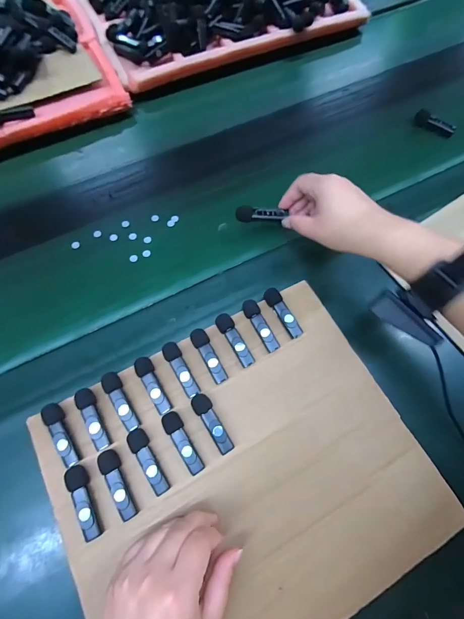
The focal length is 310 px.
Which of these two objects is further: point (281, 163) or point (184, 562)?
point (281, 163)

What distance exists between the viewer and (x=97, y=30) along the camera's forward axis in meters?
0.567

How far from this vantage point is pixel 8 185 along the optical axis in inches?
18.63

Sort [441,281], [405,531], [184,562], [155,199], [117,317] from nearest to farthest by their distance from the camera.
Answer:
[184,562] < [441,281] < [405,531] < [117,317] < [155,199]

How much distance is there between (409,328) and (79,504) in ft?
1.172

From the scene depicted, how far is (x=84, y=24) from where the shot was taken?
56.9cm

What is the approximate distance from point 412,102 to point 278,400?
0.559m

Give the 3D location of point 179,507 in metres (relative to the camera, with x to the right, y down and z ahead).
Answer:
(-0.051, 0.193, 0.307)

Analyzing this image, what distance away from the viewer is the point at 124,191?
467mm

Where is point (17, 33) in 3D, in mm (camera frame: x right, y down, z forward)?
(-335, -432, 492)

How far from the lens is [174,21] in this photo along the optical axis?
522 millimetres

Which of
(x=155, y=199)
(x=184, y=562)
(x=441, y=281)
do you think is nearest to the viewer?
(x=184, y=562)

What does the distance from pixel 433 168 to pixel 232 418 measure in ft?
1.541

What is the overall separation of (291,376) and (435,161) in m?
0.411

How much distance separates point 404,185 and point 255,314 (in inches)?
12.60

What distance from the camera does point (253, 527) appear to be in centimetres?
30.0

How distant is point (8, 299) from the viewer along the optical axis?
0.405m

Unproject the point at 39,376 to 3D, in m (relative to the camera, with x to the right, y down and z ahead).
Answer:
(-0.216, 0.075, 0.352)

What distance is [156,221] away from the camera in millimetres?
447

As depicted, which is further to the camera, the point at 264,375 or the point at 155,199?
the point at 155,199

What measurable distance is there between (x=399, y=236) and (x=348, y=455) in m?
0.226

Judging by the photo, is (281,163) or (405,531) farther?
(281,163)

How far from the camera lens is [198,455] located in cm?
32.1
